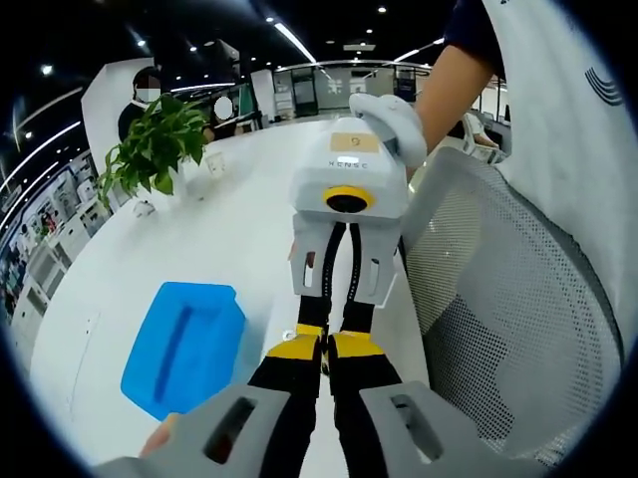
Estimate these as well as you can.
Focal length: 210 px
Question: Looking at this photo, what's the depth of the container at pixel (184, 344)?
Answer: 20.1 centimeters

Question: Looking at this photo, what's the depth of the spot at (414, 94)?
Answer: 422.8 centimeters

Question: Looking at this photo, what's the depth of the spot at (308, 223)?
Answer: 16.1 centimeters

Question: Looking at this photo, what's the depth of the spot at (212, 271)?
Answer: 30.4 centimeters

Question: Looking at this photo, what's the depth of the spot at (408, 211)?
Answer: 31.8 centimeters

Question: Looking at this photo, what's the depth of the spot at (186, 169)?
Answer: 87.6 centimeters

